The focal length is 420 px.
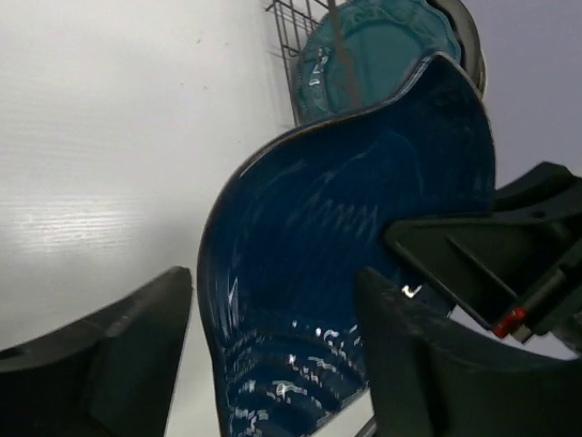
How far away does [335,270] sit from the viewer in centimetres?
19.5

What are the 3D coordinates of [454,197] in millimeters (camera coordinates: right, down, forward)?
(87, -11, 223)

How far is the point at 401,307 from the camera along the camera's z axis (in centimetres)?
10.0

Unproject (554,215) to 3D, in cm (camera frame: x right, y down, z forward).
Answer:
(13.5, -0.1, 21.3)

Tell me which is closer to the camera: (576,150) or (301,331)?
(301,331)

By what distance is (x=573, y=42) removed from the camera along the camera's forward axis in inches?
26.69

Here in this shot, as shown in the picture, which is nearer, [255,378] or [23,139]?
[255,378]

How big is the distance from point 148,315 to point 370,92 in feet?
1.63

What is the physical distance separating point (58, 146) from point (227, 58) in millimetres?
232

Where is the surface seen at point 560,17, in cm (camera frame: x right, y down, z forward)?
(44.2, -32.9, 68.6)

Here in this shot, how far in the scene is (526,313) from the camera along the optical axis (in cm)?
21.9

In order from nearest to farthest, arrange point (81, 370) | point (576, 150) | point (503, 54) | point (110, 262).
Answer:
point (81, 370), point (110, 262), point (576, 150), point (503, 54)

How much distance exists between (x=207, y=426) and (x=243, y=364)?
229 mm

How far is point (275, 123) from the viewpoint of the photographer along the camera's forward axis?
1.704 ft

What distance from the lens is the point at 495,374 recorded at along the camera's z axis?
5.1cm

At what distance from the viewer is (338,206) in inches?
7.36

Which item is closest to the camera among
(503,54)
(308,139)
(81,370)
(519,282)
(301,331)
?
(81,370)

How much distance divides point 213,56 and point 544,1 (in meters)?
0.59

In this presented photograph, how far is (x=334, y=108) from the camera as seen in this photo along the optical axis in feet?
1.75

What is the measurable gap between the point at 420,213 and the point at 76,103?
257 mm

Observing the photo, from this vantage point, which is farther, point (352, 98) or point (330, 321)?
point (352, 98)

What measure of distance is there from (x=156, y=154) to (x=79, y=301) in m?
0.14

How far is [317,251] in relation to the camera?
0.19m
